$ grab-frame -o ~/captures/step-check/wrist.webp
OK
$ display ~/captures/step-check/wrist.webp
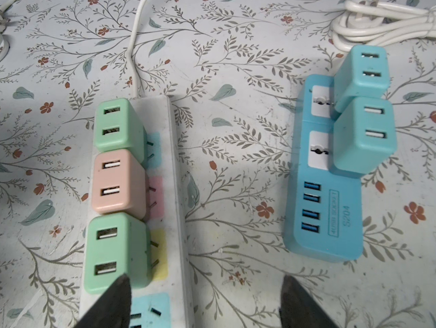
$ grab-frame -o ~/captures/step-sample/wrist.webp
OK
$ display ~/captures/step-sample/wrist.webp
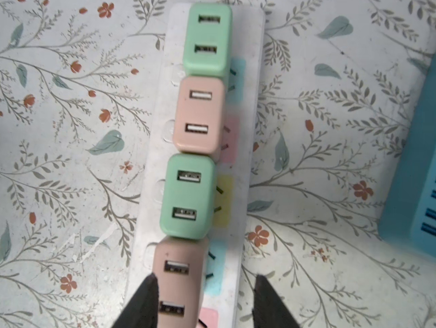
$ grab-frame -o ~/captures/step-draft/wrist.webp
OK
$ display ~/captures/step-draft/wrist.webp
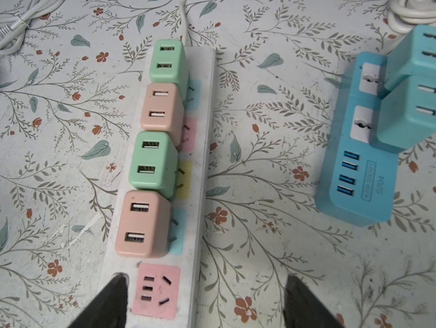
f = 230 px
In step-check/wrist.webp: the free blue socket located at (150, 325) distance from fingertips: 89 mm
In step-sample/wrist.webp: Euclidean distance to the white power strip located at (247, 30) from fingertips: 168 mm
